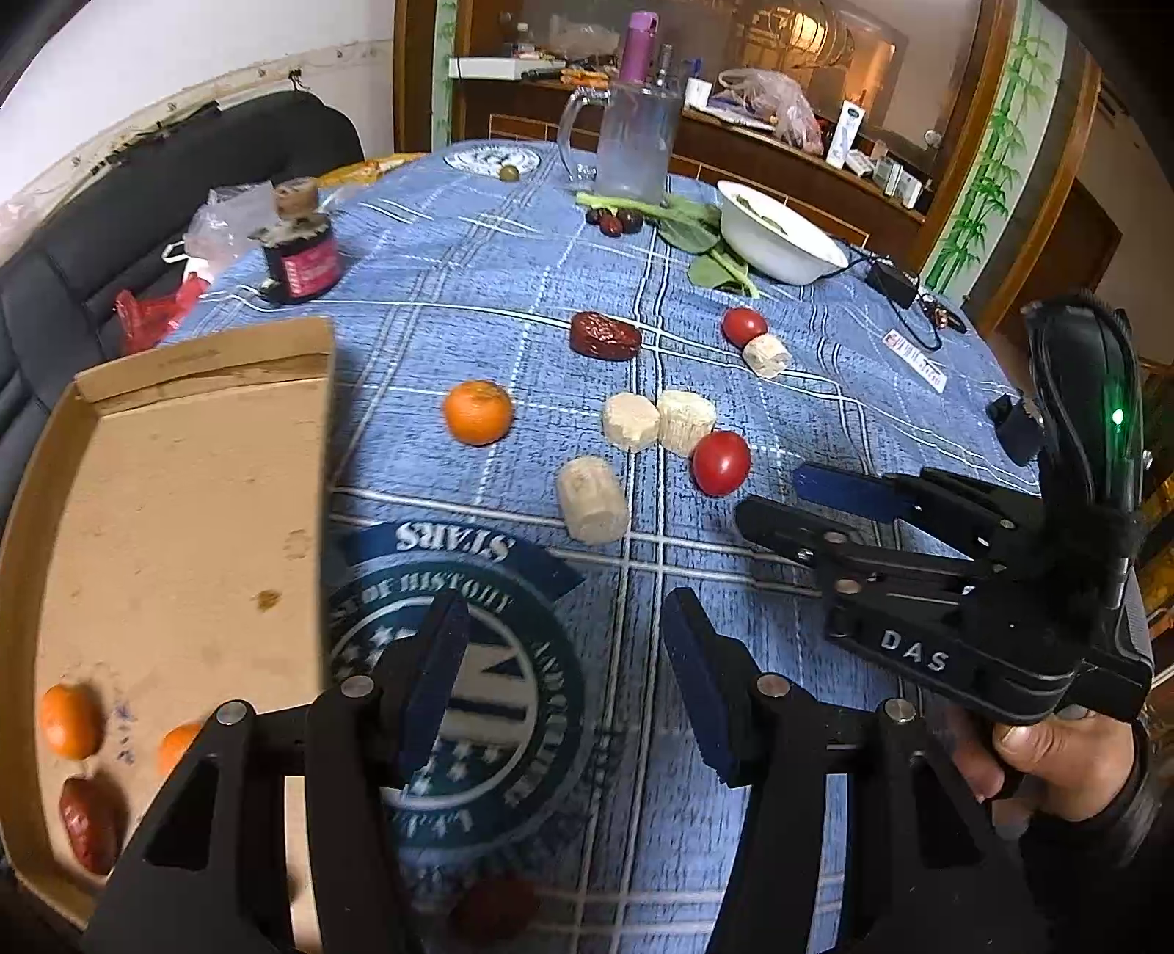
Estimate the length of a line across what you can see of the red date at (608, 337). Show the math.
Actual size ≈ 4.2 cm
Endpoints: (570, 330), (640, 344)
Apparent size = sqrt((640 - 570)^2 + (344 - 330)^2) = 71 px
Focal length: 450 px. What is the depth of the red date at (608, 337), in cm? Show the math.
Distance = focal length * actual size / apparent size = 450 * 4.2 / 71 = 26.6 cm
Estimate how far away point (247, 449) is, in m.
0.192
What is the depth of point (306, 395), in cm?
22.0
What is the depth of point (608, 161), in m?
0.383
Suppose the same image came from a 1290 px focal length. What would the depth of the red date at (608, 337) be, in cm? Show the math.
Distance = focal length * actual size / apparent size = 1290 * 4.2 / 71 = 76.3 cm
